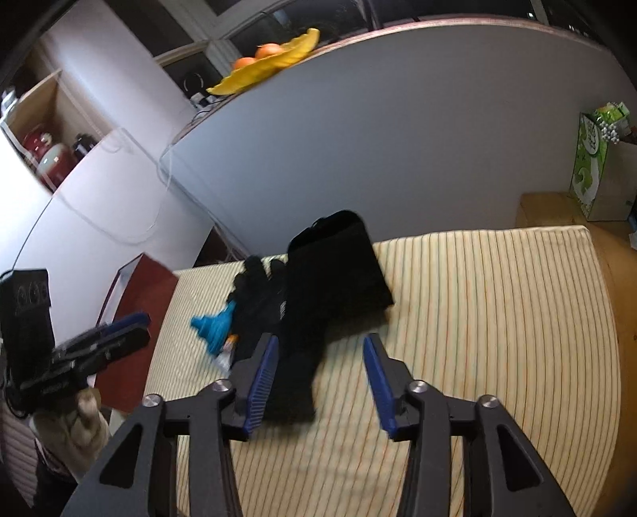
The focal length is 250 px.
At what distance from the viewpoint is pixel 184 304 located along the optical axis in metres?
0.402

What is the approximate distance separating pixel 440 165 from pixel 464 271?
38.8cm

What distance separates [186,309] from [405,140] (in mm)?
548

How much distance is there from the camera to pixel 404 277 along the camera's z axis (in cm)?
23.4

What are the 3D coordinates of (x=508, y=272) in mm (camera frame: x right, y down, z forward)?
(175, -3, 180)

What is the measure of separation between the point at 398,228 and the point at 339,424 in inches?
23.57

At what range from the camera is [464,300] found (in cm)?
19.1

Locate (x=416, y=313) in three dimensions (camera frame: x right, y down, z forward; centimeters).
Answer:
(8.7, 3.4, 20.9)

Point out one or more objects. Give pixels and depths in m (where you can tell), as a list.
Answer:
- pouch (334, 274): 0.244 m
- blue cloth (212, 325): 0.275 m
- mat (497, 318): 0.168 m
- glove (275, 318): 0.258 m
- green box (589, 170)

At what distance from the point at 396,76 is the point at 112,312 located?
2.625 feet

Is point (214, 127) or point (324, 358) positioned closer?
point (324, 358)

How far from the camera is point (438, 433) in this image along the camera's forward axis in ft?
0.172

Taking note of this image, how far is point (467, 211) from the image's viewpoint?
558 mm

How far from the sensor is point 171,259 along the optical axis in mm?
663

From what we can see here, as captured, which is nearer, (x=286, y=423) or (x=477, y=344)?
(x=477, y=344)

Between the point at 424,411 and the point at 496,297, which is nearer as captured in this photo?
the point at 424,411

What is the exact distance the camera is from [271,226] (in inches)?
31.07

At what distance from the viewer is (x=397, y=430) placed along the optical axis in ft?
0.208
